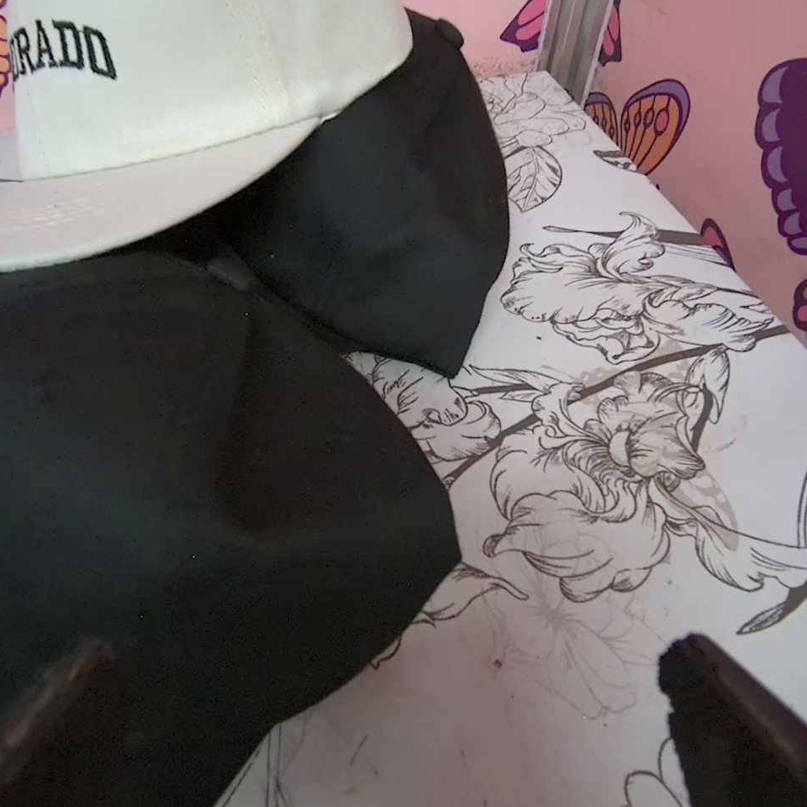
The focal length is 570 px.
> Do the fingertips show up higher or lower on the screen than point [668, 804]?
higher
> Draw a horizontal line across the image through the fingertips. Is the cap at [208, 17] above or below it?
above
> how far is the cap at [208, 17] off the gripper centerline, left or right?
left by 6.4 centimetres
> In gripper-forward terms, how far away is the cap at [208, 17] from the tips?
15.4 centimetres
